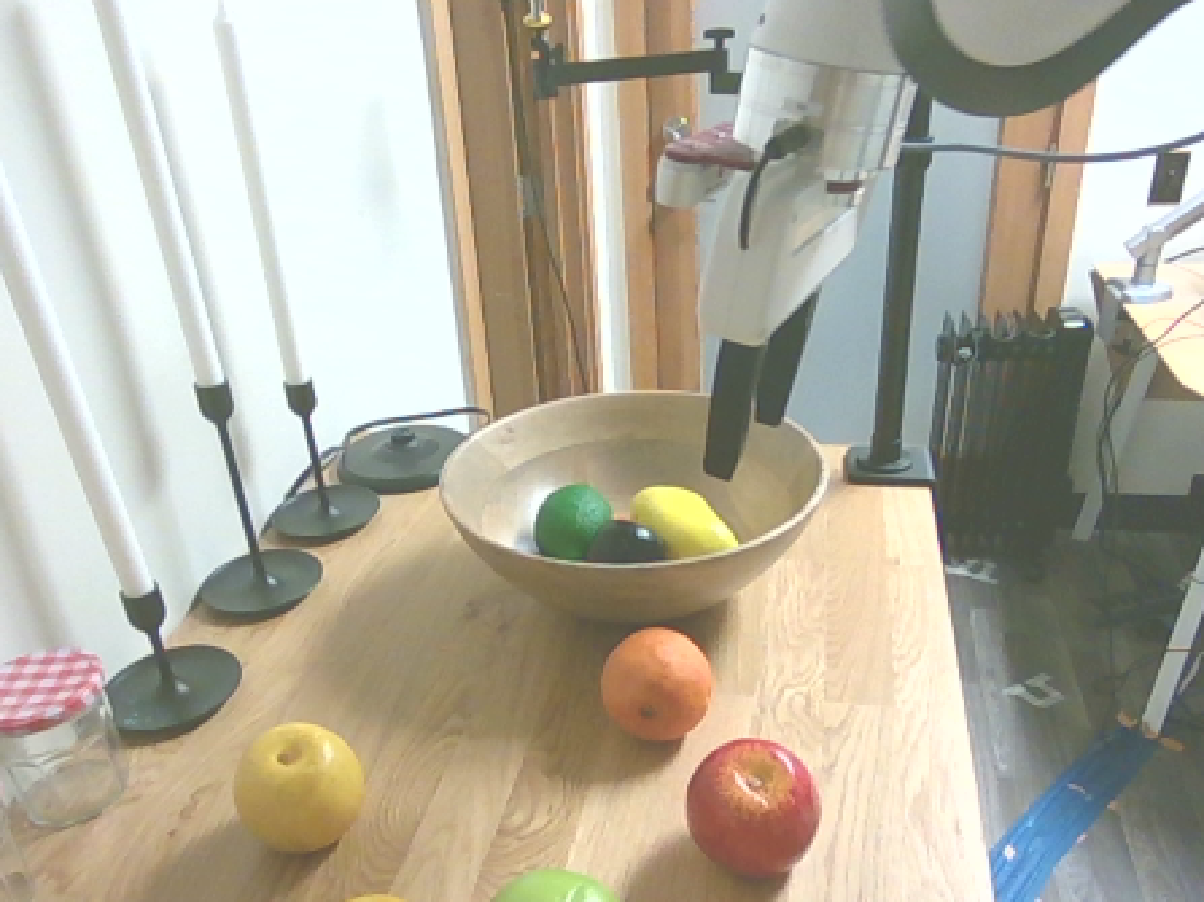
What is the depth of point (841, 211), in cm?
61.5
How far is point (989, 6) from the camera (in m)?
0.394
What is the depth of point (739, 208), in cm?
50.4
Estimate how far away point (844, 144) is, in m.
0.525
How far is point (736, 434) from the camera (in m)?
0.601
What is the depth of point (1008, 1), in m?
0.391
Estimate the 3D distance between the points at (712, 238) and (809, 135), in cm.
7.3
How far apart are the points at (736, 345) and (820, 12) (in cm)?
16.2
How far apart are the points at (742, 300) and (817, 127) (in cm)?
9.3
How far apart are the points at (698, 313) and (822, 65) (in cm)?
13.3
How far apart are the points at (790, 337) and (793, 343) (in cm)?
0.4
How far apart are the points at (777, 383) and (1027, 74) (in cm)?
28.6
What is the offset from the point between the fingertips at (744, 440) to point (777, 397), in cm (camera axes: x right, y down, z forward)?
2.4, -2.9, 2.1
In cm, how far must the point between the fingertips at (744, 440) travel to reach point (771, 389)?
4.5
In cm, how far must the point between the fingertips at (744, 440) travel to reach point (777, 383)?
4.7
